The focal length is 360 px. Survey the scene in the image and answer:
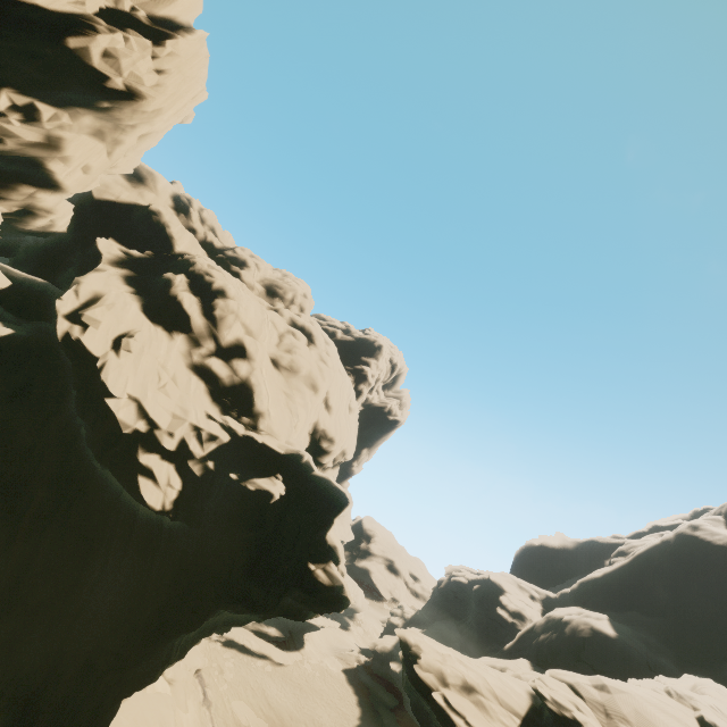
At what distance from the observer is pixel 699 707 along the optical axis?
19328 mm

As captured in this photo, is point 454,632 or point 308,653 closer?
point 308,653

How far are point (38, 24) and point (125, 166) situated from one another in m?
11.5

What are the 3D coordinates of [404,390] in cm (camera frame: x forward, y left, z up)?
(7244, -826, -532)

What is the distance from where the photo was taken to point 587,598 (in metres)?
48.1

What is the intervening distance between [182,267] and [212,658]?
3981 centimetres

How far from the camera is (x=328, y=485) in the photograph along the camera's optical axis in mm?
19250

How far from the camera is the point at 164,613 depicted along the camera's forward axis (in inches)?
632

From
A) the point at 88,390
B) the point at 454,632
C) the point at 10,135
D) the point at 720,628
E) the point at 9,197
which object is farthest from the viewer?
the point at 454,632

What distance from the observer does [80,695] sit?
14.0 m

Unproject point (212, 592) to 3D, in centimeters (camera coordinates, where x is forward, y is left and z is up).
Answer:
(1667, 690, -1050)

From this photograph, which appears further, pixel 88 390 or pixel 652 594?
pixel 652 594

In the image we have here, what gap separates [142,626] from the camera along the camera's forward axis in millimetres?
15227

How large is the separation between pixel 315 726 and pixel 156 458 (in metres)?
37.4

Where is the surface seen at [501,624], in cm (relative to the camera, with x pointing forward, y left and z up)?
(4772, -1812, -3422)

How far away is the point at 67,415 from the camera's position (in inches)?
678

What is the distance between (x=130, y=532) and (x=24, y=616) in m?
4.13

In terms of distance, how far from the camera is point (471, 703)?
2009cm

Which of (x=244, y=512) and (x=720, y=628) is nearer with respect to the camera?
(x=244, y=512)

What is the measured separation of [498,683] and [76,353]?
29.4m

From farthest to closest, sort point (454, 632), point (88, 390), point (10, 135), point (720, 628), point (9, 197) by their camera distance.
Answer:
point (454, 632) → point (720, 628) → point (9, 197) → point (10, 135) → point (88, 390)

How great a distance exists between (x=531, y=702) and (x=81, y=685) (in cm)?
2297

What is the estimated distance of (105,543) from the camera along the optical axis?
16.3 m
